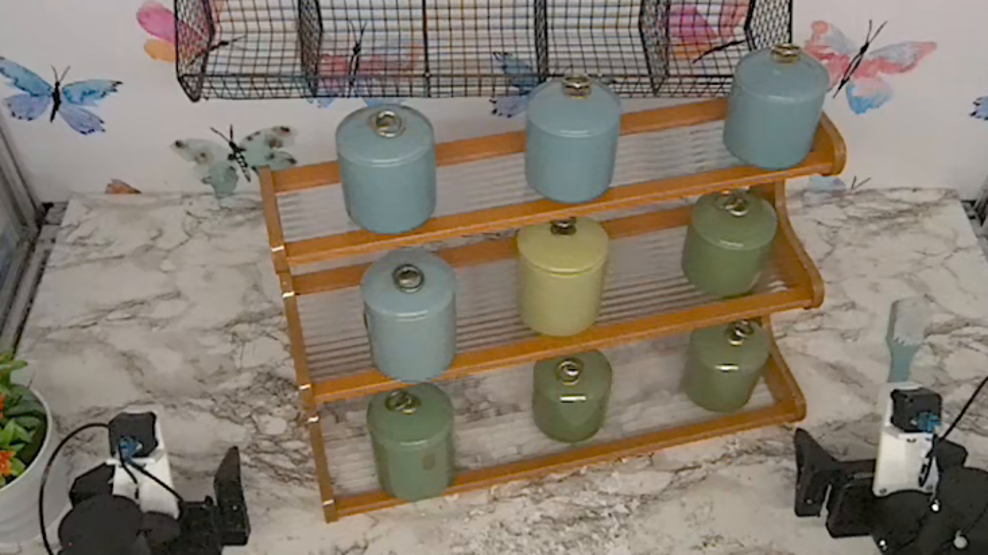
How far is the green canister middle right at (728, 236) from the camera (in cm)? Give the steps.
Endpoints: (728, 186), (728, 286)
True span ≈ 9.2 cm
Span in the image = 286 − 186 = 100 px
Focal length ≈ 1020 px
Depth = focal length × true span ÷ span in the image = 1020 × 9.2 ÷ 100 = 93.8 cm
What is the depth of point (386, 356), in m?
0.883
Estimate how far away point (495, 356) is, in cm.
90.7
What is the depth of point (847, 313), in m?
1.138
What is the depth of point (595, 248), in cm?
87.6
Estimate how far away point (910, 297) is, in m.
1.151
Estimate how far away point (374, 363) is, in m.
0.895
